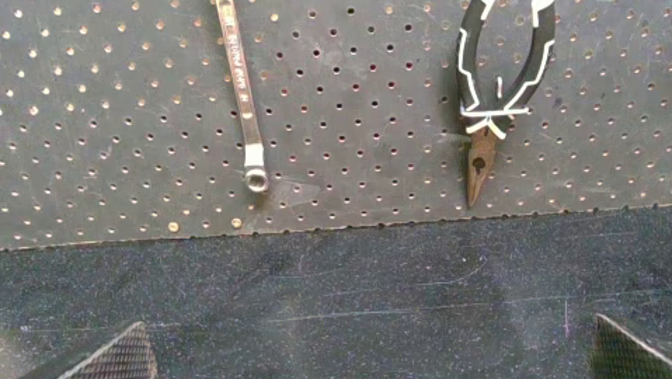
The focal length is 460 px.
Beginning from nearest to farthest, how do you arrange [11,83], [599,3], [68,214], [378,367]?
[378,367]
[599,3]
[11,83]
[68,214]

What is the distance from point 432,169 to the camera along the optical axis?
356mm

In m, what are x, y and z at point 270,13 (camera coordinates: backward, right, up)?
(-0.305, -0.044, 0.119)

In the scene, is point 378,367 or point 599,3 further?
point 599,3

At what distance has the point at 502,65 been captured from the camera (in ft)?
1.04

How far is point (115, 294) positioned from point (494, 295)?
26.8cm

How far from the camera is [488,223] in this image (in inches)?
14.48

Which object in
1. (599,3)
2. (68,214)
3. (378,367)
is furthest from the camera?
(68,214)

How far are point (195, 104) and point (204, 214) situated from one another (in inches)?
3.62

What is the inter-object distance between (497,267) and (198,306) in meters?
0.21

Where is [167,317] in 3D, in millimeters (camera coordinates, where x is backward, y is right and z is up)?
(-313, -112, -86)

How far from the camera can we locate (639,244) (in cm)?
33.0

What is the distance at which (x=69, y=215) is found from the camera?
37.9 cm

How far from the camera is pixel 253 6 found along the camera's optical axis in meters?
0.30

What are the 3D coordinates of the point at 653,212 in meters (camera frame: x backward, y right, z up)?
(-0.359, 0.261, -0.019)

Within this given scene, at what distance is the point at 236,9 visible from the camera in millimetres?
305

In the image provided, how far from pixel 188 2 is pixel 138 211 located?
0.17 metres

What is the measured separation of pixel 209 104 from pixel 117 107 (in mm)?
67

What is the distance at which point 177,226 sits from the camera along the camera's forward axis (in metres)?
0.38

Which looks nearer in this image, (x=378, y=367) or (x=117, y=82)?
(x=378, y=367)

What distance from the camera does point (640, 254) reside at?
1.054 ft

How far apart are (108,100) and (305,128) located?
143 mm

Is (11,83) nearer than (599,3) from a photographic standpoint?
No
